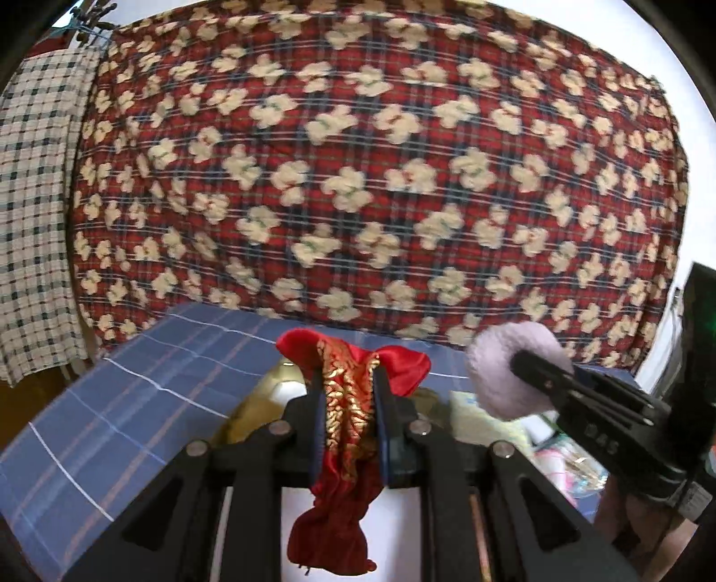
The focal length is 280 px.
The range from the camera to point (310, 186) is 40.6 cm.
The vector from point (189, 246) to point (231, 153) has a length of 21.9 cm.
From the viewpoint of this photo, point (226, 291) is 53.3 cm away.
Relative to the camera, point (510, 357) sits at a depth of 16.2 cm.
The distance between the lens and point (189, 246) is 49.7 cm.
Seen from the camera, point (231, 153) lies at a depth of 39.3 cm.
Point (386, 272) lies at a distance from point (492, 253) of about 19.1 cm.
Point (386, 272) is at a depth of 45.7 cm.
